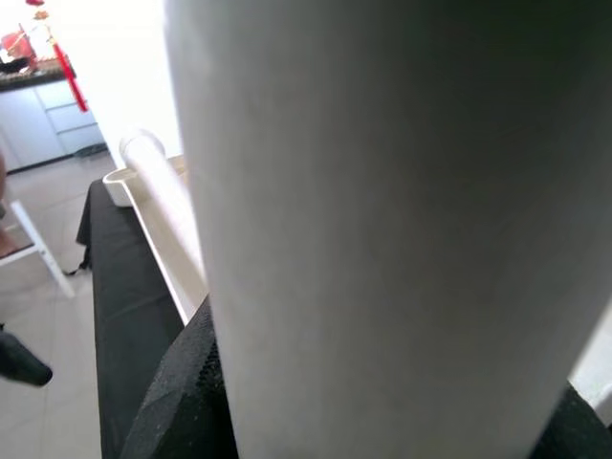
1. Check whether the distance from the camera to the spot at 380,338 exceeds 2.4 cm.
Yes
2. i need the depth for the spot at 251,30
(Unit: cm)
Maybe 4.2 cm.
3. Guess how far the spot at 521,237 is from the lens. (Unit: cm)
Close to 4.4 cm.
